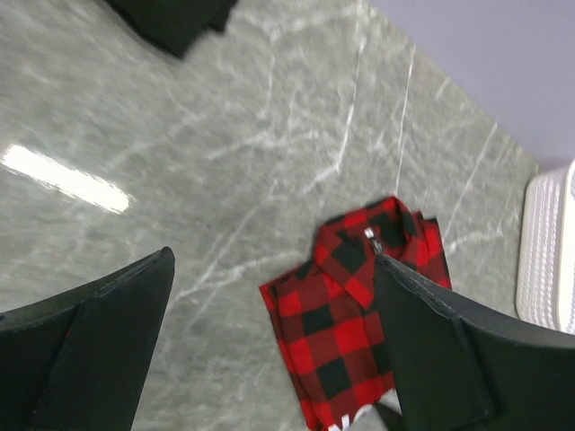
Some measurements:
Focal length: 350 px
Query: From the camera, how far is the plaid shirt @ (346, 332)?
Result: 416 mm.
Query: What's the distance to the black shirt @ (175, 18) from the camera position?
Result: 347 mm.
Query: Please verify whether the lens is less than 280 mm from the surface at (496, 198).
Result: No.
Query: Could you check if the surface at (218, 18) is closer to the camera than 800 mm?
Result: Yes.
Query: Tell me how far into the scene the surface at (314, 303) sits, measured from the camera.
Result: 396 mm.
Query: Now determine: the surface at (375, 126) or the surface at (455, 160), which is farther from the camera?
Result: The surface at (455, 160).
Query: Please report the distance between the lens and the surface at (530, 300).
Result: 629 mm.
